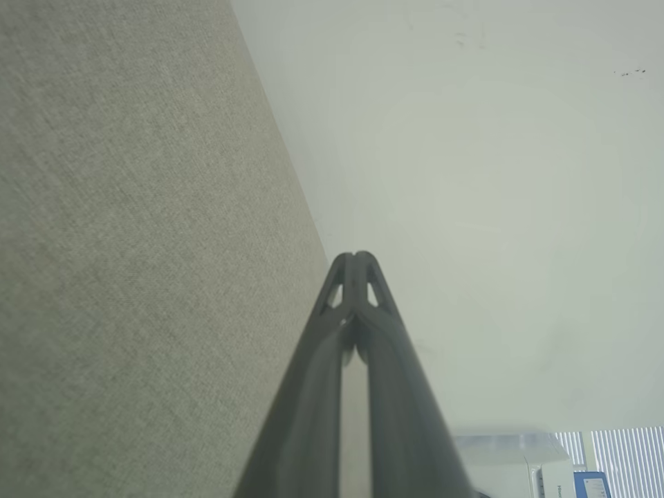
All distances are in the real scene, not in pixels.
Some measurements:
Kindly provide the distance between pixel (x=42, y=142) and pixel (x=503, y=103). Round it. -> About 58 cm apart.
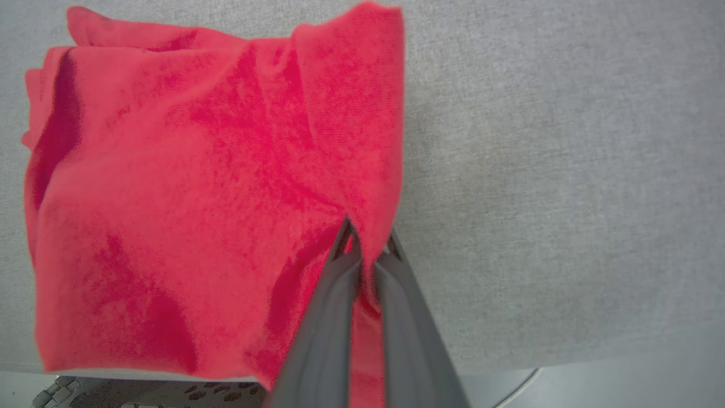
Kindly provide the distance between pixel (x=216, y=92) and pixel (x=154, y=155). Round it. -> About 5 cm apart.
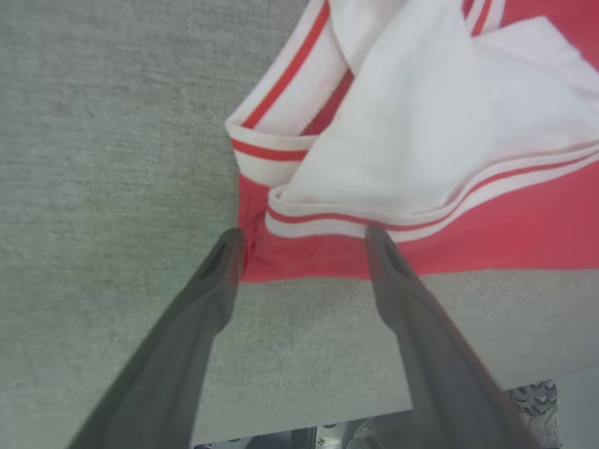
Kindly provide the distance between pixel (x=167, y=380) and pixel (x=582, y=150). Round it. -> About 16 cm apart.
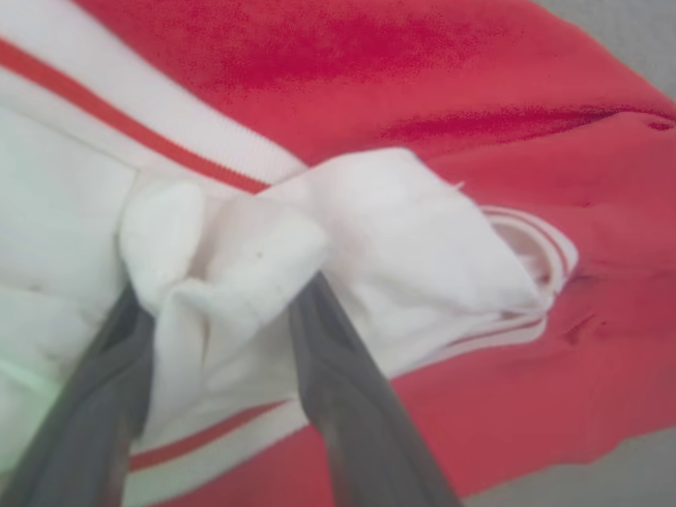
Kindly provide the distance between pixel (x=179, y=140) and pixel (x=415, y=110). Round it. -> About 7 cm apart.
